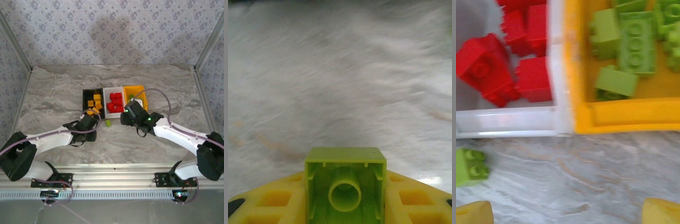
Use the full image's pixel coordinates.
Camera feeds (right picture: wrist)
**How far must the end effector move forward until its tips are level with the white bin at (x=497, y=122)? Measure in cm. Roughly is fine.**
Around 10 cm to go.

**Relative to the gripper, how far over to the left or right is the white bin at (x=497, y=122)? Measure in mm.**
About 58 mm to the left, I think.

